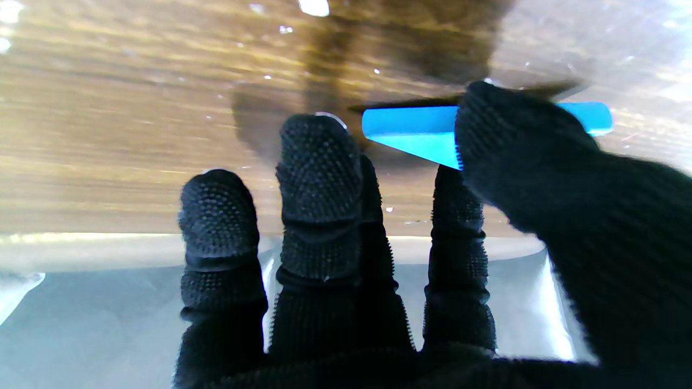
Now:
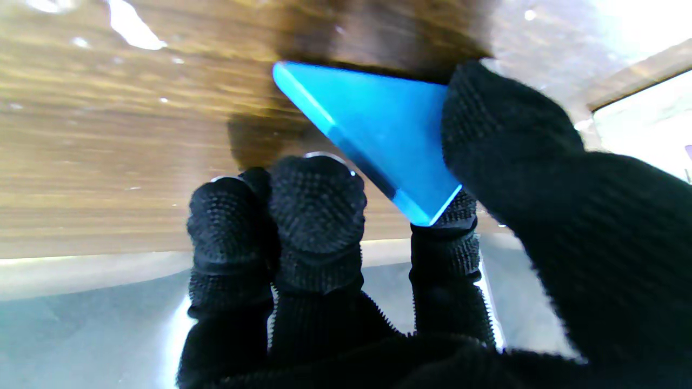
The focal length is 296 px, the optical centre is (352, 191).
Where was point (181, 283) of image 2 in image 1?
hidden
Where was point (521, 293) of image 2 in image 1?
hidden
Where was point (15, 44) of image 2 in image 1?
[208, 15]
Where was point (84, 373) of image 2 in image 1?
[170, 340]
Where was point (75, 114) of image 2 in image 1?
[228, 89]
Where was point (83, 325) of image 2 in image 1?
[171, 297]
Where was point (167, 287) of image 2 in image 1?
hidden
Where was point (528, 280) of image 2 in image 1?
hidden
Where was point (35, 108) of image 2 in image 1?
[197, 83]
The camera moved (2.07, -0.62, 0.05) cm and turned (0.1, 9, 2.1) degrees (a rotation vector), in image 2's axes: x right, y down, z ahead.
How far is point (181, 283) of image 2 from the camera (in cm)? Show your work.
Match in image 1: hidden, so can't triangulate
Depth ≈ 30.5 cm
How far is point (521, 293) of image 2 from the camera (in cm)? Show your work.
Match in image 1: hidden, so can't triangulate
Depth ≈ 45.9 cm
